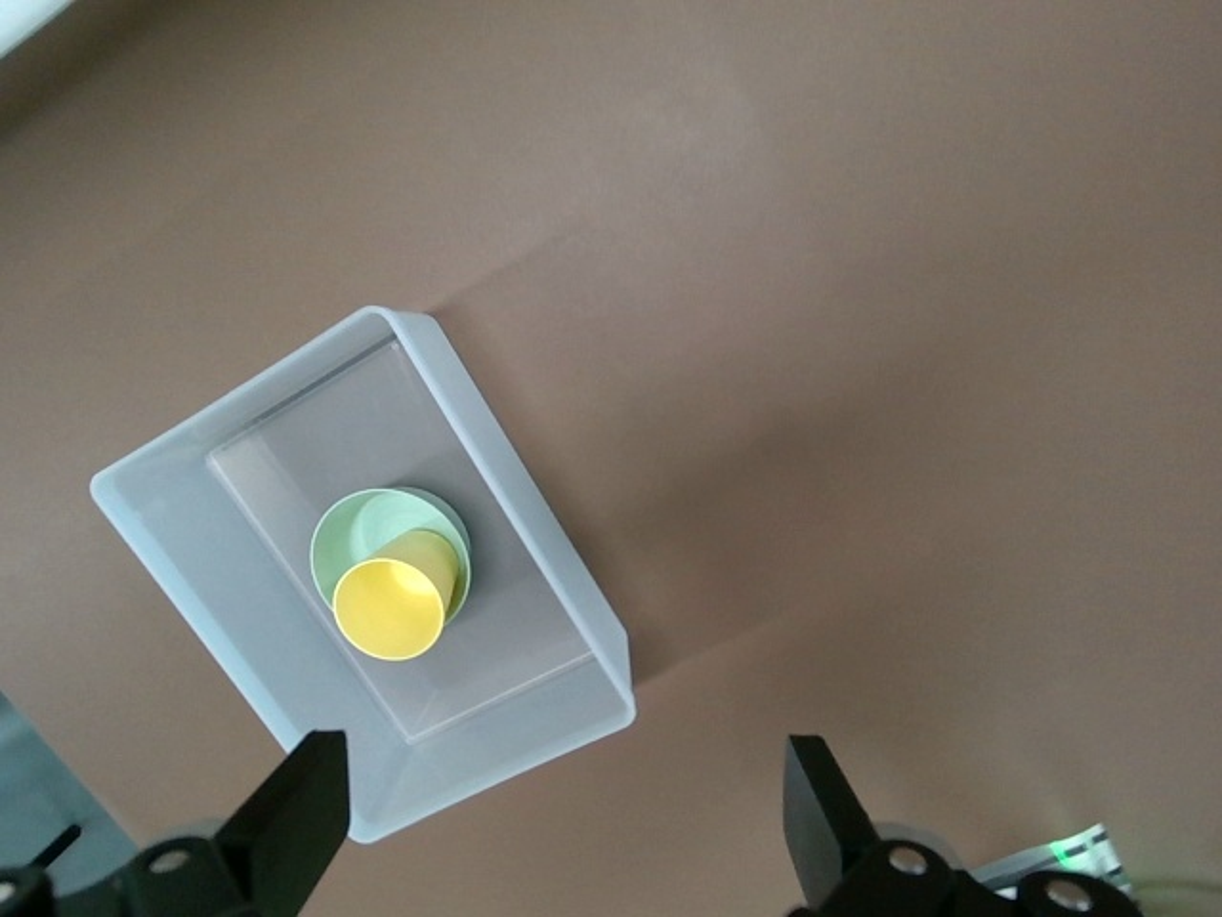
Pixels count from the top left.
<question>If the image were rotated a full 360 degrees, which side would the cup be on, right or left?</question>
<answer>left</answer>
<question>Of two statements, 'the bowl at column 375, row 526 is left of the centre' and 'the bowl at column 375, row 526 is right of the centre', which is true, the first or the second?</question>
<answer>the first</answer>
